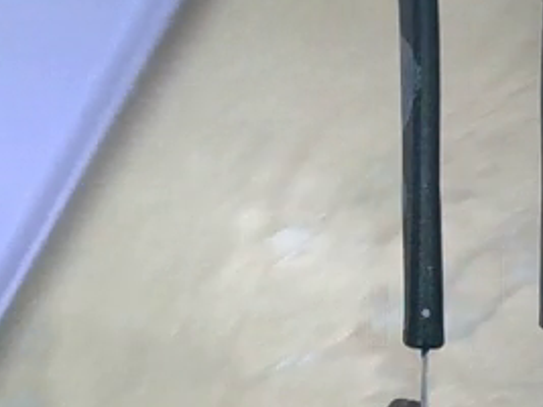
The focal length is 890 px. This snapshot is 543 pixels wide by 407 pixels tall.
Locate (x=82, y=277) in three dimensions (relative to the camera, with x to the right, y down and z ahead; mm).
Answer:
(-56, 24, 296)

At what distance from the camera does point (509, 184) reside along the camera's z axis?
283 mm

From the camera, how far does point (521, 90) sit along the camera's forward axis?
0.896 ft

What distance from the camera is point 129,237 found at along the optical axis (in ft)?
0.956

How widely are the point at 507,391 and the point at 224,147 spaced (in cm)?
13.0

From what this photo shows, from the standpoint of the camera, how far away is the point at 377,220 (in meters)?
0.288

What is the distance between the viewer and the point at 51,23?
26.8 centimetres

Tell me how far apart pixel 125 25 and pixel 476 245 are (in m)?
0.123

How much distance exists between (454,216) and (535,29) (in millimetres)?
64

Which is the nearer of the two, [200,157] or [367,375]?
[200,157]

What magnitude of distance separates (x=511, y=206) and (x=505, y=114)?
31mm

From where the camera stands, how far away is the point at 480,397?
0.309 metres

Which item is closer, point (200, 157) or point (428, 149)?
point (428, 149)

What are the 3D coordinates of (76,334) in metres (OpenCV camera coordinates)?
(-0.060, 0.043, 0.303)

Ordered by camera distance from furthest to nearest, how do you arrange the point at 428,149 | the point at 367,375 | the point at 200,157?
1. the point at 367,375
2. the point at 200,157
3. the point at 428,149

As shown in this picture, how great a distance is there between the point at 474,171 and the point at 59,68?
0.122 metres

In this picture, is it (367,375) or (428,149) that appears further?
(367,375)

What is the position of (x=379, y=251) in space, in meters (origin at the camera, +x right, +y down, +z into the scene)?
(0.035, 0.015, 0.291)

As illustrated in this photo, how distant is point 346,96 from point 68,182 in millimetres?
82

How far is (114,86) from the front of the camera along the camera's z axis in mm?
264

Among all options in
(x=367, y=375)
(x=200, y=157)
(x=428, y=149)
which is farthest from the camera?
(x=367, y=375)

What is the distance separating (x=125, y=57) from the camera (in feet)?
0.871

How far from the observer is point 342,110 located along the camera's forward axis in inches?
10.89
